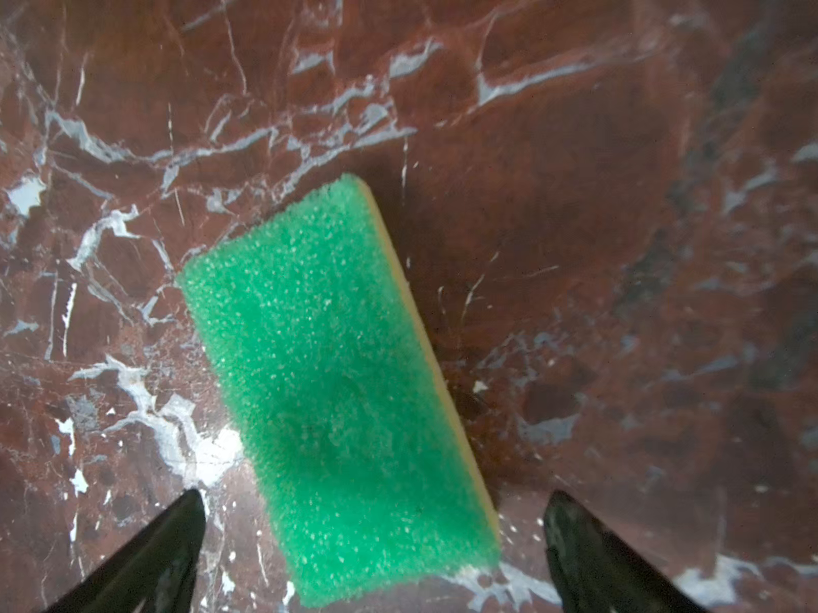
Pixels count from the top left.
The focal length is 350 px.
Is the loose green sponge left or right of the robot hand?
left
How far away along the pointing direction is the loose green sponge from the gripper fingertips?
approx. 2.4 cm
